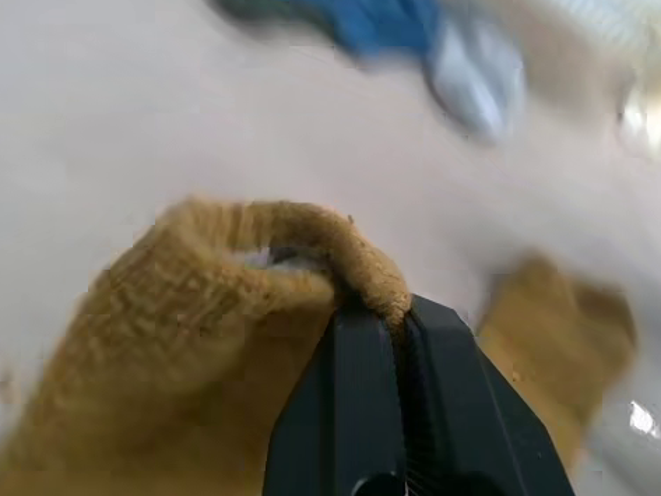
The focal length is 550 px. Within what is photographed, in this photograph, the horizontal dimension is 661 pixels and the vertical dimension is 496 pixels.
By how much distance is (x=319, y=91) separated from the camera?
354 millimetres

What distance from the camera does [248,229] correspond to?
0.091 m

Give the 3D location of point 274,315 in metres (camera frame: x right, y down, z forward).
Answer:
(-0.009, 0.010, 0.085)

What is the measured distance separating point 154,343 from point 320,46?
0.336 meters

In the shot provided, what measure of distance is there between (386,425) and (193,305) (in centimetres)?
3.5

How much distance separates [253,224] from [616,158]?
449 mm

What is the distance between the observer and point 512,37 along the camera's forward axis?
46.4cm

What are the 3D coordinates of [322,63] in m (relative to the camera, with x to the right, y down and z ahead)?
(-0.006, -0.122, 0.372)

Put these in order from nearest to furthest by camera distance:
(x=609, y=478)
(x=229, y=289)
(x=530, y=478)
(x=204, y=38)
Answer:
(x=530, y=478) → (x=229, y=289) → (x=609, y=478) → (x=204, y=38)

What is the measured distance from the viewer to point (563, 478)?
6.1cm

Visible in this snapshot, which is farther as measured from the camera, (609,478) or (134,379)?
(609,478)

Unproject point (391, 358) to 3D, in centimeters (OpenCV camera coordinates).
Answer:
(0.8, 1.5, 7.3)

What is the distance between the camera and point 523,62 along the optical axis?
0.484 metres

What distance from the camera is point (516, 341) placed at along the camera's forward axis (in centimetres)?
28.6

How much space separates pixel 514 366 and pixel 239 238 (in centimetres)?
22.3

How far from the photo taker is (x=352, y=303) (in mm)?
83

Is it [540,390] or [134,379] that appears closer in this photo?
[134,379]

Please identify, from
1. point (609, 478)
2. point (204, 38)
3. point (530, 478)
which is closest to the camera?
point (530, 478)

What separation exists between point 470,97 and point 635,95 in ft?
0.793

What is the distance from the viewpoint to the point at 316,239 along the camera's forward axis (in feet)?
0.292

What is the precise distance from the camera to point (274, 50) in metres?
0.360

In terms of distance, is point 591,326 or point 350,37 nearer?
point 591,326

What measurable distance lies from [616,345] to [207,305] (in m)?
0.301
